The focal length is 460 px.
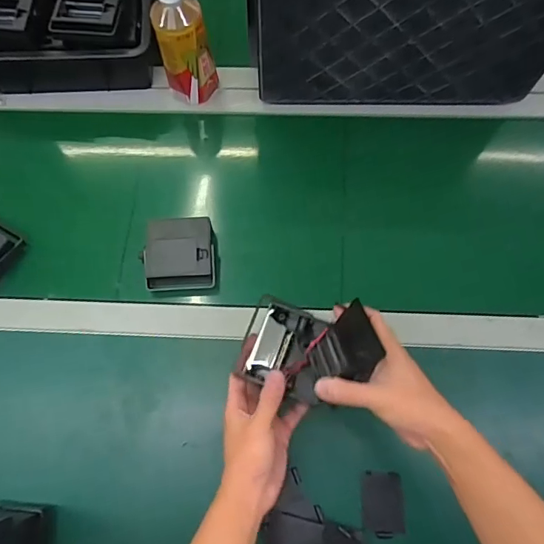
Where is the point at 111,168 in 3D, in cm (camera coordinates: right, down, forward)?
(-32.4, -20.9, 91.9)

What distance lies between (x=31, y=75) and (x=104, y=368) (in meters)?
0.443

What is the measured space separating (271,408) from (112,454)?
244 millimetres

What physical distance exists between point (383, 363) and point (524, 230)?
557mm

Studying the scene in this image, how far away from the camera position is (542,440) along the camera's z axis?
580 mm

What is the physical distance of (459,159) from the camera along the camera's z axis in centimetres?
94.9

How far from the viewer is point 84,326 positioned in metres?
0.627

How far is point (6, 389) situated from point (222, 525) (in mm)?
356

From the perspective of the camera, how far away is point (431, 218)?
1028 millimetres

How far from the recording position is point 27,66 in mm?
647

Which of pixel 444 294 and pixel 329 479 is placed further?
pixel 444 294

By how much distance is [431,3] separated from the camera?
523 mm

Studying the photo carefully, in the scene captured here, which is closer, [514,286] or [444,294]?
[514,286]

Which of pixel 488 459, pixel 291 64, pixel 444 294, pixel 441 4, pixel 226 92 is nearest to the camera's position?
pixel 488 459

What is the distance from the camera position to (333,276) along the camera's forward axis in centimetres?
121.8

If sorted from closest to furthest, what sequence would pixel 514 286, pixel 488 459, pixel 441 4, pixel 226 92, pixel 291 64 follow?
pixel 488 459 < pixel 441 4 < pixel 291 64 < pixel 226 92 < pixel 514 286

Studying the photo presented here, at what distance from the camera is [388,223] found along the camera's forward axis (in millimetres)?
1100

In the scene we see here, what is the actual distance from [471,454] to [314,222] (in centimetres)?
87.0

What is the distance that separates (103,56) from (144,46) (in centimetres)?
5.8

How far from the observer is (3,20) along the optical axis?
1.989ft

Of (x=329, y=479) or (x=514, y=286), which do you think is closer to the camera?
(x=329, y=479)

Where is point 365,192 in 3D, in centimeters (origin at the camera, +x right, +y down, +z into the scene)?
(22.0, -19.0, 111.0)

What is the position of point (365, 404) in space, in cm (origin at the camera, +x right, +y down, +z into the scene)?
(8.2, 11.6, 41.5)
